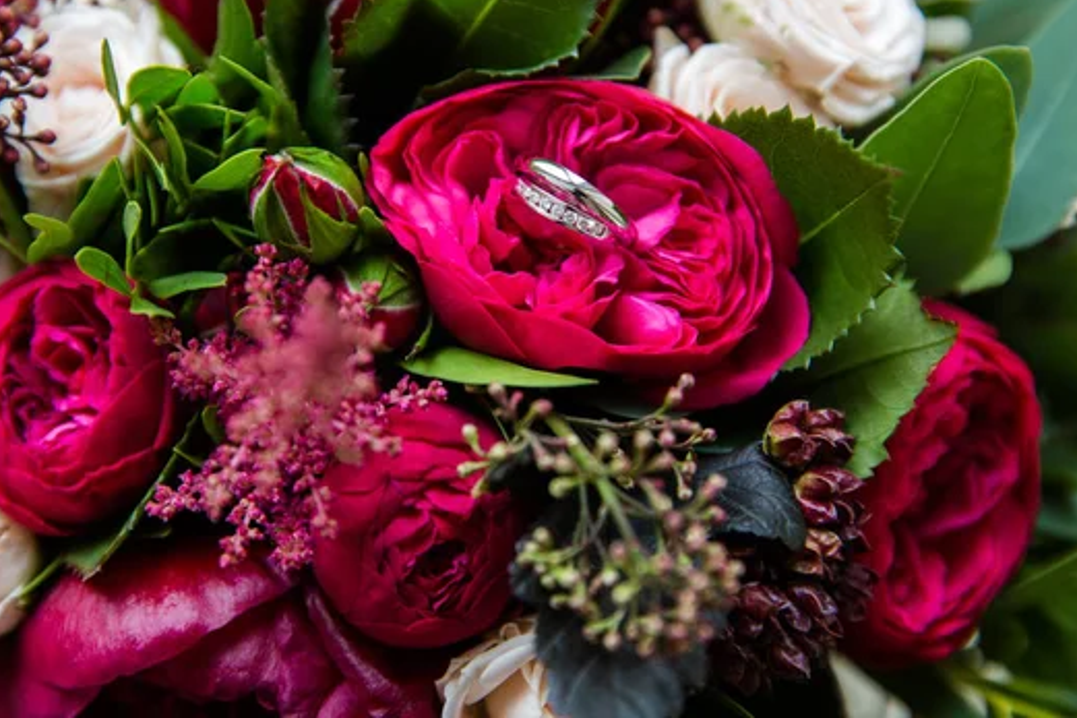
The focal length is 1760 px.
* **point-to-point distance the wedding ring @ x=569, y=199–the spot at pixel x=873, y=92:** 0.079 m
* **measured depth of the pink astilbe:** 0.246 m
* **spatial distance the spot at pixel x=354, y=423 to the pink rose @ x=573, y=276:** 0.043 m
